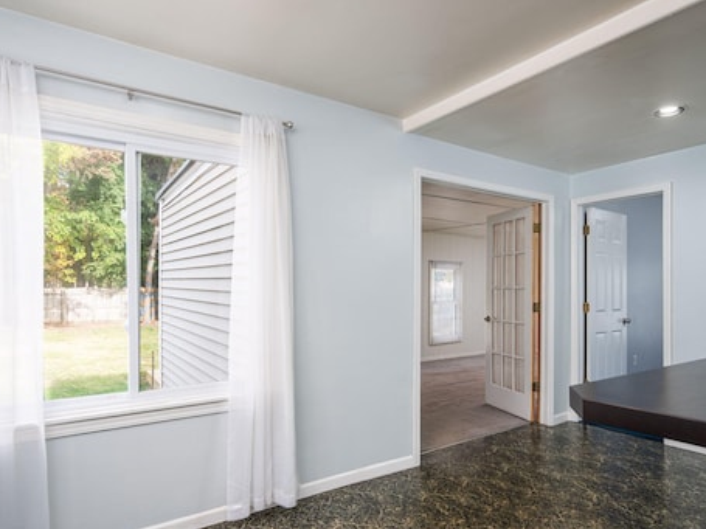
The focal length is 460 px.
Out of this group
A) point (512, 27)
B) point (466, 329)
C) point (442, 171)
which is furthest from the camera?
point (466, 329)

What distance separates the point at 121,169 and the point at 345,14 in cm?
145

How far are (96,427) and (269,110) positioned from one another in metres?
1.99

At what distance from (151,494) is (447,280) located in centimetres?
687

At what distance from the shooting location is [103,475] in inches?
96.4

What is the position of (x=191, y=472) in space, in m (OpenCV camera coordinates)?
(-0.88, 1.16, 2.65)

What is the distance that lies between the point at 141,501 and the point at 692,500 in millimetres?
3236

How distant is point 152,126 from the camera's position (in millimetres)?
2598

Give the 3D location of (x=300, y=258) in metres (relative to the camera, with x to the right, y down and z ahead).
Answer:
(-0.33, -0.04, 3.00)

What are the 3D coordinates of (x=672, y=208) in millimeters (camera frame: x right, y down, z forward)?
(2715, -474, 3637)

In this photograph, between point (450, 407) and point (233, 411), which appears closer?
point (233, 411)

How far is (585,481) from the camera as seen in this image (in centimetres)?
299

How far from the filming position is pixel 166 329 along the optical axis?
9.08 feet

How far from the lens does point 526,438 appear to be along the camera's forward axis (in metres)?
3.93

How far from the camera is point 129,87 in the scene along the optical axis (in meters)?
2.52

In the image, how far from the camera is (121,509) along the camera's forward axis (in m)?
2.48

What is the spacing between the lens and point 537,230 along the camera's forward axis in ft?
14.5

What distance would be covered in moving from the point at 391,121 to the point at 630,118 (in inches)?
65.2

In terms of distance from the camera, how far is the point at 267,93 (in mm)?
2910

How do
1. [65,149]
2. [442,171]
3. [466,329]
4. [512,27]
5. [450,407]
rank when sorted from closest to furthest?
[512,27]
[65,149]
[442,171]
[450,407]
[466,329]

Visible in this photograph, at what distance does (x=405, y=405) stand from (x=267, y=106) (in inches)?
90.4

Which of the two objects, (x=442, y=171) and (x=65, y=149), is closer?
(x=65, y=149)
